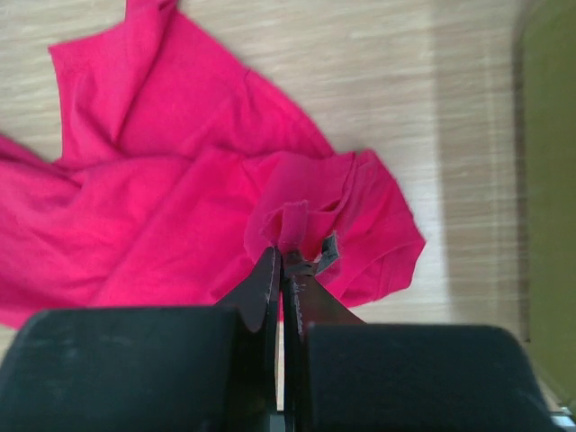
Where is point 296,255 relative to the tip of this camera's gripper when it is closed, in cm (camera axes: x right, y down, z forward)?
(0.6, -0.3, -1.4)

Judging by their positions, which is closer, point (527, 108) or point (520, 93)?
point (527, 108)

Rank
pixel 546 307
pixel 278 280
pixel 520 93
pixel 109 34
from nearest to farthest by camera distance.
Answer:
1. pixel 278 280
2. pixel 546 307
3. pixel 520 93
4. pixel 109 34

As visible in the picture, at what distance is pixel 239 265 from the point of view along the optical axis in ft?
1.03

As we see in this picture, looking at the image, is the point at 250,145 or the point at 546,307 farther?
the point at 250,145

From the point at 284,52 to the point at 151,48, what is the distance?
0.12 metres

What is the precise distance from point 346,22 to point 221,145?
144 mm

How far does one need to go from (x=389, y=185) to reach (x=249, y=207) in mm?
120

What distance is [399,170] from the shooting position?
29.4cm

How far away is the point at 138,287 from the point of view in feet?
1.05

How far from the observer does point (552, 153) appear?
0.718 ft

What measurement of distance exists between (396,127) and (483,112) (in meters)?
0.07

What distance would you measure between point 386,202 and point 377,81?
9.9 centimetres

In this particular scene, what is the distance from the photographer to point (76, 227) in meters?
0.32

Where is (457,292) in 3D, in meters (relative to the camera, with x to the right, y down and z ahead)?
(0.144, 0.066, 0.299)

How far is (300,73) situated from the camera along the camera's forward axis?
0.30m

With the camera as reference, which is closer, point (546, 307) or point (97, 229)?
point (546, 307)

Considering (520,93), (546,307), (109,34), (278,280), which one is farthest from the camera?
(109,34)

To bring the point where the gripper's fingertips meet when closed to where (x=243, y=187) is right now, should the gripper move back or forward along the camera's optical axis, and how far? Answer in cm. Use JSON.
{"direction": "forward", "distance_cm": 15.9}

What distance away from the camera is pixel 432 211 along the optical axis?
29.4 cm

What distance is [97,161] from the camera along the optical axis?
31.3 cm

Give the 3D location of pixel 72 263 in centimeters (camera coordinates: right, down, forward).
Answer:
(-21.0, 4.6, 33.8)

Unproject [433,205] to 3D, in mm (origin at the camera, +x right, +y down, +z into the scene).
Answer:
(120, -8, 293)

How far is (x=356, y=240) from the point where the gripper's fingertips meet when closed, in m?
0.16

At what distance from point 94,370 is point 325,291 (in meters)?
0.07

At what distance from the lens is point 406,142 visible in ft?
0.95

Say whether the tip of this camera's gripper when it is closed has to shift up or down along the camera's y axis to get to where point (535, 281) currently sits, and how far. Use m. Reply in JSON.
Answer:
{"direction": "down", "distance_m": 0.030}
